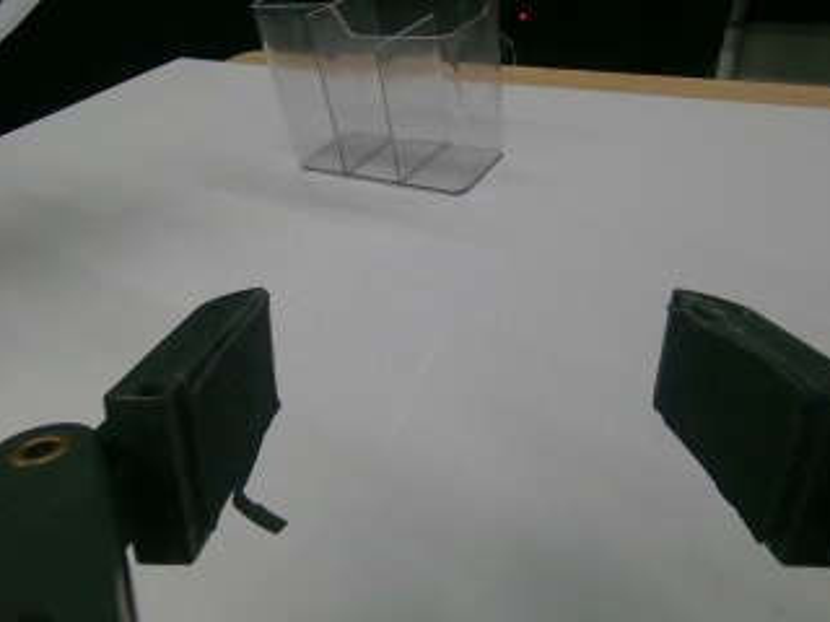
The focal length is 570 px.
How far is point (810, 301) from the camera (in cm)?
22.3
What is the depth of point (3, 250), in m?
0.344
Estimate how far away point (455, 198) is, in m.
0.321
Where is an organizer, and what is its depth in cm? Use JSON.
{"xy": [387, 68], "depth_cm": 29.0}
